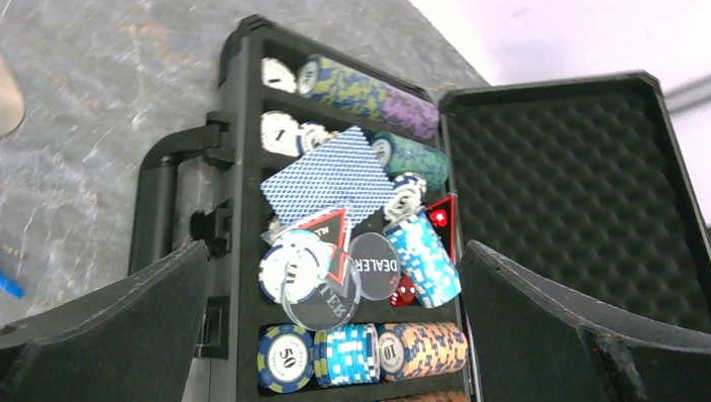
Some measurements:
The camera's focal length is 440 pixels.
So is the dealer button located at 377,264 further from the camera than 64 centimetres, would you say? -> No
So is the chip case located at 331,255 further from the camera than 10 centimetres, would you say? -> Yes
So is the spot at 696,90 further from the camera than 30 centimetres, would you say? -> Yes
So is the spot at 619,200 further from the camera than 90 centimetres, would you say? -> No
